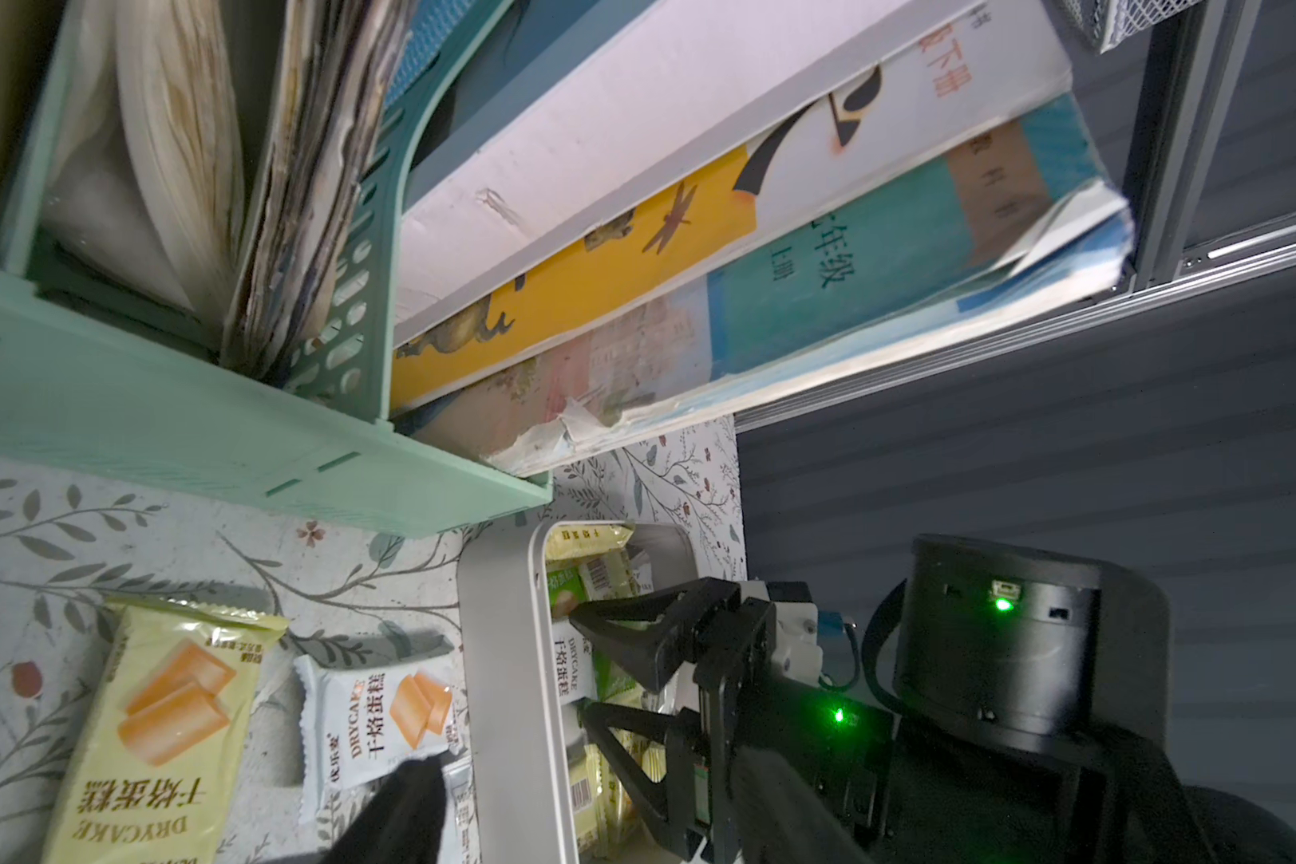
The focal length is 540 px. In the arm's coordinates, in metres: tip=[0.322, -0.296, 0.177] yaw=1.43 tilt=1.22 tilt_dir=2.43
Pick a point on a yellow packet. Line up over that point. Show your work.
Yellow packet: pixel (151, 745)
Where the gripper would land: (200, 770)
Gap right in the image ≈ -0.016 m
Gap up in the image ≈ 0.006 m
Image right, in the arm's axes = (cos(yaw), sin(yaw)) = (cos(1.43), sin(1.43)) = (0.140, 0.990)
Image up, in the arm's axes = (-sin(yaw), cos(yaw)) = (-0.990, 0.140)
Move = gap right × image right + gap up × image up = -0.016 × (0.140, 0.990) + 0.006 × (-0.990, 0.140) = (-0.008, -0.015) m
Goal = tip + move = (0.322, -0.296) + (-0.008, -0.015) = (0.314, -0.311) m
Distance to move = √((-0.008)² + (-0.015)²) = 0.017 m
Lined up already (within 0.02 m)? 0.017 < 0.02, so yes
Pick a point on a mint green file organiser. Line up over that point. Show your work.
Mint green file organiser: pixel (151, 413)
Where the gripper would land: (200, 770)
Gap right in the image ≈ -0.054 m
Gap up in the image ≈ 0.078 m
Image right, in the arm's axes = (cos(yaw), sin(yaw)) = (cos(1.43), sin(1.43)) = (0.140, 0.990)
Image up, in the arm's axes = (-sin(yaw), cos(yaw)) = (-0.990, 0.140)
Move = gap right × image right + gap up × image up = -0.054 × (0.140, 0.990) + 0.078 × (-0.990, 0.140) = (-0.085, -0.043) m
Goal = tip + move = (0.322, -0.296) + (-0.085, -0.043) = (0.237, -0.339) m
Distance to move = √((-0.085)² + (-0.043)²) = 0.095 m
Lined up already (within 0.02 m)? 0.095 ≥ 0.02, so no
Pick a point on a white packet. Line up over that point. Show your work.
White packet: pixel (383, 720)
Where the gripper would land: (200, 770)
Gap right in the image ≈ 0.063 m
Gap up in the image ≈ 0.015 m
Image right, in the arm's axes = (cos(yaw), sin(yaw)) = (cos(1.43), sin(1.43)) = (0.140, 0.990)
Image up, in the arm's axes = (-sin(yaw), cos(yaw)) = (-0.990, 0.140)
Move = gap right × image right + gap up × image up = 0.063 × (0.140, 0.990) + 0.015 × (-0.990, 0.140) = (-0.006, 0.064) m
Goal = tip + move = (0.322, -0.296) + (-0.006, 0.064) = (0.316, -0.232) m
Distance to move = √((-0.006)² + 0.064²) = 0.064 m
Lined up already (within 0.02 m)? 0.064 ≥ 0.02, so no
